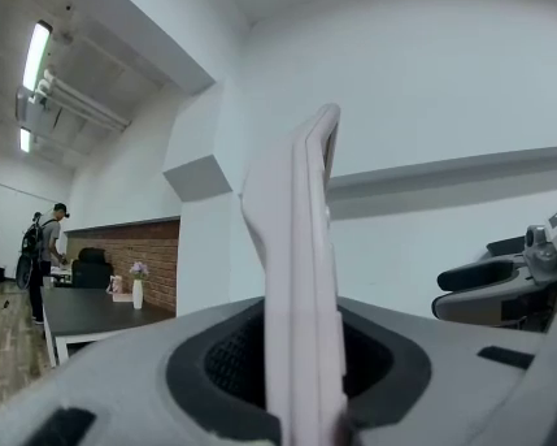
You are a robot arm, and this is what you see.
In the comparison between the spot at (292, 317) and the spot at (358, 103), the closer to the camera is the spot at (292, 317).
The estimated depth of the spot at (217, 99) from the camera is 892 millimeters.
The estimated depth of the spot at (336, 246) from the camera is 852 millimeters.
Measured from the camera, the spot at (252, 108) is 1010 millimeters away.
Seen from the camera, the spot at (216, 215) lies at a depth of 961 millimeters.
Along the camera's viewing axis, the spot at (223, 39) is 973 millimeters out.
